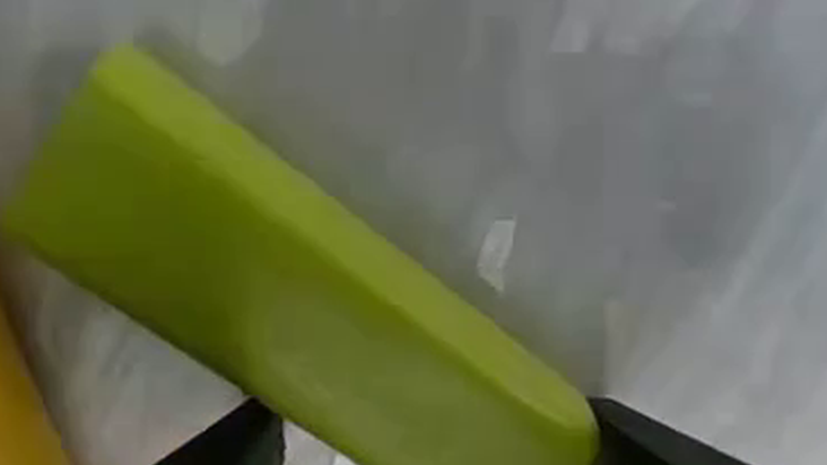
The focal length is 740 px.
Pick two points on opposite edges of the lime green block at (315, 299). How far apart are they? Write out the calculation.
True size ≈ 2.6 cm
Endpoints: (249, 390), (368, 228)
Size in the image = √((368 − 249)² + (390 − 228)²) = 201 px
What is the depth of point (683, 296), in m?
0.11
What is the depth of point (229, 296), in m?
0.09
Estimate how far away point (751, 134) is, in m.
0.10
